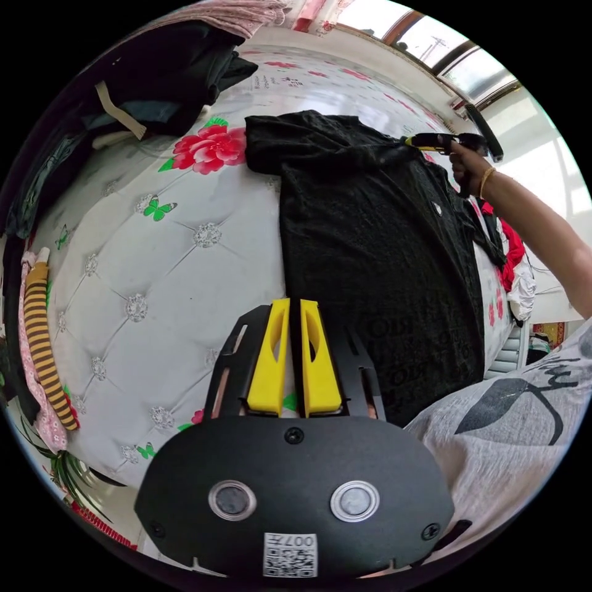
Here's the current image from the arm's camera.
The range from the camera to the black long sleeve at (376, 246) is 258 mm.
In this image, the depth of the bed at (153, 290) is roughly 182 mm.
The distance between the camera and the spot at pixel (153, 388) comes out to 168 mm.
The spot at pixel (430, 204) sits 324 mm from the camera.
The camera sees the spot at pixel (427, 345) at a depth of 271 mm.
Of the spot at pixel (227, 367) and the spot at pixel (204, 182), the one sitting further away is the spot at pixel (204, 182).
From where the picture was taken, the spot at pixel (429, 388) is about 263 mm away.
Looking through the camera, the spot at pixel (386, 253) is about 262 mm away.
